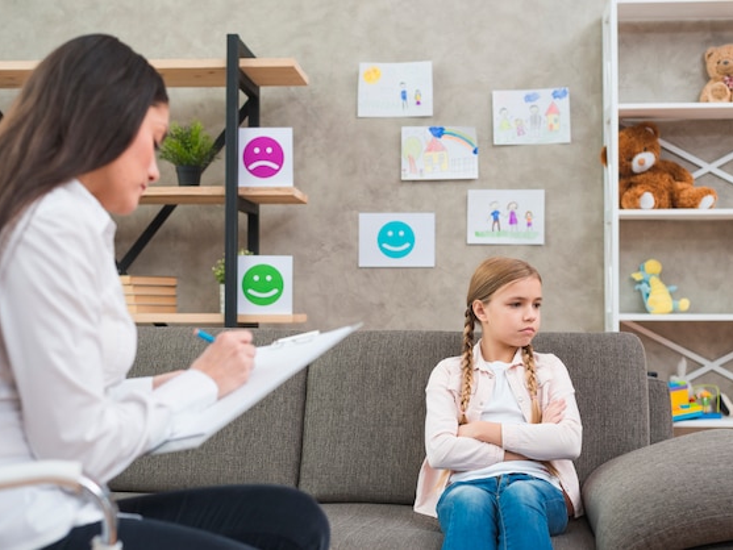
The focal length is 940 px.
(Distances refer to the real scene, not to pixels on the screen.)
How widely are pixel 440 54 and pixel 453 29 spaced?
114 millimetres

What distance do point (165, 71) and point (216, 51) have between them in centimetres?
43

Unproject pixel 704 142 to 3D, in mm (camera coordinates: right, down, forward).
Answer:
(1323, -517, 3667)

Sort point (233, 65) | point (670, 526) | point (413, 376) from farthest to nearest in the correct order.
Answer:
1. point (233, 65)
2. point (413, 376)
3. point (670, 526)

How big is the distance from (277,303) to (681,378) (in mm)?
1558

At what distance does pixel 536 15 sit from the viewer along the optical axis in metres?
3.72

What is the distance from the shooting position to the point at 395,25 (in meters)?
3.77

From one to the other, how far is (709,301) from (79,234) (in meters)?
3.10

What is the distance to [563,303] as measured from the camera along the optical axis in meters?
3.67

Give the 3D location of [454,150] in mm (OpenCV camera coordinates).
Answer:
(350, -494, 3715)

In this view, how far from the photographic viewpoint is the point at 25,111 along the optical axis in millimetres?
1109

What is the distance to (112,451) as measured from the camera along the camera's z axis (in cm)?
104

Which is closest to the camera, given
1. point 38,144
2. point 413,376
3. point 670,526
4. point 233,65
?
point 38,144

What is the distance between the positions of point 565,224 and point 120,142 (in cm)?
276

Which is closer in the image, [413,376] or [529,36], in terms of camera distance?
[413,376]

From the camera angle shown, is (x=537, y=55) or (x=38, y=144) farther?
(x=537, y=55)

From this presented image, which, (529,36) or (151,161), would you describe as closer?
(151,161)

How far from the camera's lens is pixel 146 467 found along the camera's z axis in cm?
226

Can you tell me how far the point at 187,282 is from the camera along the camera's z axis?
385cm

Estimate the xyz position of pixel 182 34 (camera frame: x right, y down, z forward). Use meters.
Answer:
(-0.76, -0.99, 3.86)

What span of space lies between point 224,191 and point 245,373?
2285 mm

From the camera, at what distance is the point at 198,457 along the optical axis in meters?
2.25

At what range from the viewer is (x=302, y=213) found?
379 cm
